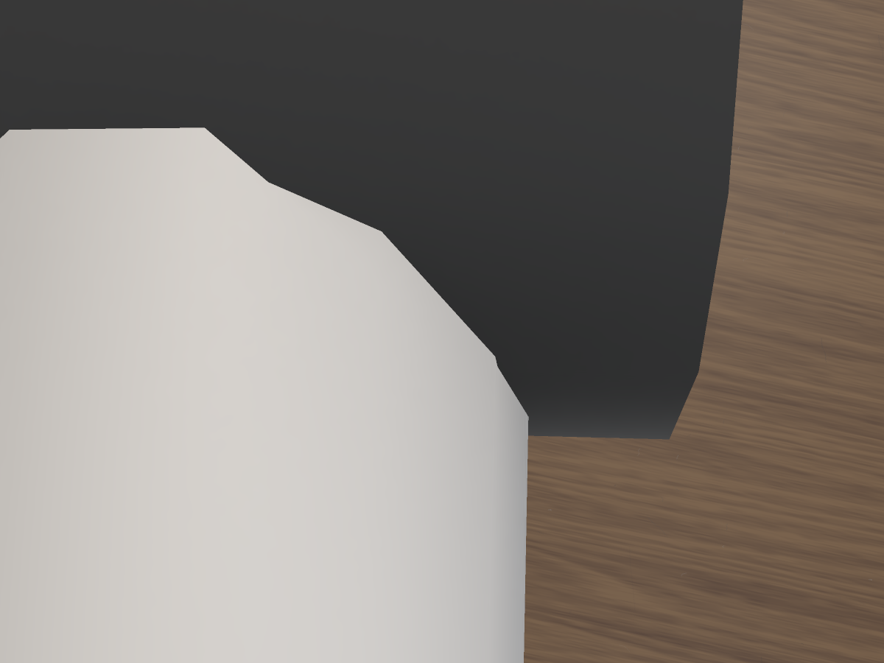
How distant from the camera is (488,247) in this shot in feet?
0.58

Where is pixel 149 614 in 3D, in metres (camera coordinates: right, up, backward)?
(-0.026, -0.025, -0.157)

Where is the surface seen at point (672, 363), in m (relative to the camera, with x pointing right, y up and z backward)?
(0.024, -0.003, -0.186)

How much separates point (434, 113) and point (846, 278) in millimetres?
1204

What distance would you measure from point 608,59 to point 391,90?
0.067 feet

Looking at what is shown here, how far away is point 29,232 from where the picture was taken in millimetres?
167

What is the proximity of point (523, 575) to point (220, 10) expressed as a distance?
72 millimetres

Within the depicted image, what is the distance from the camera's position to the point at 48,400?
0.533 ft

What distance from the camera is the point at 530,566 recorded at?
1302mm

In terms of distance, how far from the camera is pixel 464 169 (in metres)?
0.17

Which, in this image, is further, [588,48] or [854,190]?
[854,190]

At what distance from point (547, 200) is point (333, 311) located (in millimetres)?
23

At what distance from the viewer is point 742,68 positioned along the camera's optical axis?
4.450 ft

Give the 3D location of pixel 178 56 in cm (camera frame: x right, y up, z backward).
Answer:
(-2.5, 2.6, -16.7)

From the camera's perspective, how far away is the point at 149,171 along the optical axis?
6.61 inches

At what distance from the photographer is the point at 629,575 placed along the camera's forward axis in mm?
1301

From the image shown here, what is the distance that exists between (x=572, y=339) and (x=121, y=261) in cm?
4.8

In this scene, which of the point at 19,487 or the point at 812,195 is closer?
the point at 19,487

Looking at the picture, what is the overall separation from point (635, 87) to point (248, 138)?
37 mm

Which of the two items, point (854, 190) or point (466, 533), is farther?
point (854, 190)

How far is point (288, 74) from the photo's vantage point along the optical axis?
0.549 feet
